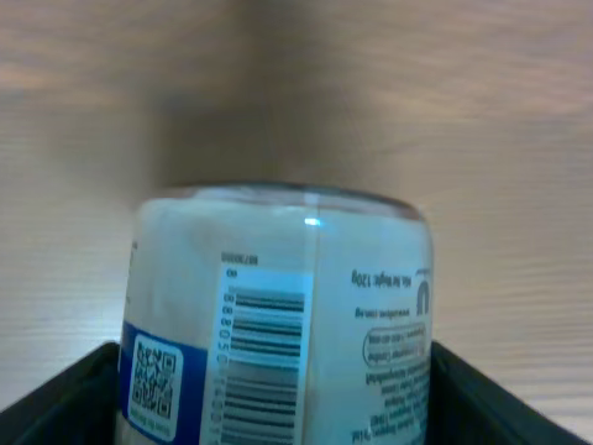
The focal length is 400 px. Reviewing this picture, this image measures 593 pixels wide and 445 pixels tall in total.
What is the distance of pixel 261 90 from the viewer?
0.198m

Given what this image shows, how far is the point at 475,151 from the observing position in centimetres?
22.3

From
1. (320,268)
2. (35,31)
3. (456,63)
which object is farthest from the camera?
(456,63)

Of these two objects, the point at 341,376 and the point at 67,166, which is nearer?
the point at 341,376

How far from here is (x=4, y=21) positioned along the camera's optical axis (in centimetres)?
17.3

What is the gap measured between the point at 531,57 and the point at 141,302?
0.811ft

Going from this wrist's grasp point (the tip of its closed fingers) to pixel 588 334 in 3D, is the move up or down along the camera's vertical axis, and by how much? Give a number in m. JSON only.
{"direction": "down", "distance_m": 0.030}

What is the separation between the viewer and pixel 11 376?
0.176m

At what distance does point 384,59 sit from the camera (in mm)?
212

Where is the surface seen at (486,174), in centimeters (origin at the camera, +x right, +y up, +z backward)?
(10.2, 2.6, -22.5)

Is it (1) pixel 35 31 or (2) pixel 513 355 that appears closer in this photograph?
(1) pixel 35 31

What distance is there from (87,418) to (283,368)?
0.044 meters

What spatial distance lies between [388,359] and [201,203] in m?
0.042

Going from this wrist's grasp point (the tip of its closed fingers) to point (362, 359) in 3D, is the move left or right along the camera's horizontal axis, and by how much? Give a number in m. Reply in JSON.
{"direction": "right", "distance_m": 0.019}

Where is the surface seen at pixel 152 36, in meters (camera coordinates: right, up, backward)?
(-0.069, 0.089, -0.187)

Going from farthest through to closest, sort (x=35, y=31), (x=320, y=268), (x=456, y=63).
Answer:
(x=456, y=63), (x=35, y=31), (x=320, y=268)

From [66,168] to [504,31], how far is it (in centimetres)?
23.9

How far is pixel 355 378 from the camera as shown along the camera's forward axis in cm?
6.6

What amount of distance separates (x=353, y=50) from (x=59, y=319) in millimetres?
196

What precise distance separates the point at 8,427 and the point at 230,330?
35 mm

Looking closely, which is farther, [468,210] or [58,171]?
[468,210]

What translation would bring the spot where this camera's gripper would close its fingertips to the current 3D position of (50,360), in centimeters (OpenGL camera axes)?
(-10.8, -3.1, -8.4)

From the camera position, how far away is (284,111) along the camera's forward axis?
20.1 cm

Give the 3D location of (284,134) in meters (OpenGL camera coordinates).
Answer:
(-0.006, 0.044, -0.201)

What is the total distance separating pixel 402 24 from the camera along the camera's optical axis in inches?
8.41

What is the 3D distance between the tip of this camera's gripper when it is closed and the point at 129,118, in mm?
142

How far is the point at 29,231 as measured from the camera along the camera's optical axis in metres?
0.177
